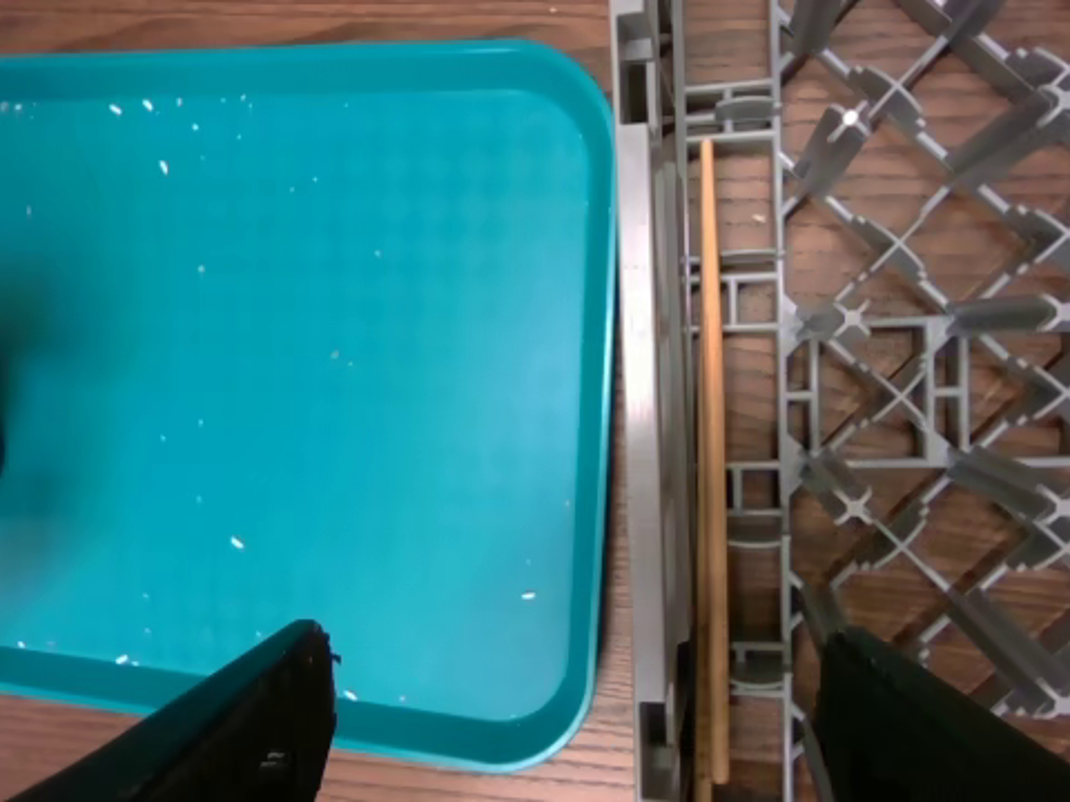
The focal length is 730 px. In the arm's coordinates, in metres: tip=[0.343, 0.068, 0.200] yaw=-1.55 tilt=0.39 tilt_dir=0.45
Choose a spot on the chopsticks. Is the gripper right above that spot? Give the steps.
Chopsticks: at (714, 446)
Spot straight below the gripper: (640, 495)
Gap right in the image ≈ 0.020 m
Gap up in the image ≈ 0.005 m
Image right, in the arm's axes = (cos(yaw), sin(yaw)) = (cos(-1.55), sin(-1.55)) = (0.021, -1.000)
Image up, in the arm's axes = (-sin(yaw), cos(yaw)) = (1.000, 0.021)
Move = gap right * image right + gap up * image up = 0.020 * (0.021, -1.000) + 0.005 * (1.000, 0.021) = (0.005, -0.020) m
Target = tip + move = (0.343, 0.068) + (0.005, -0.020) = (0.348, 0.048) m
Length of the move = sqrt(0.005^2 + (-0.020)^2) = 0.021 m
Lined up (within 0.02 m)? 0.021 >= 0.02, so no
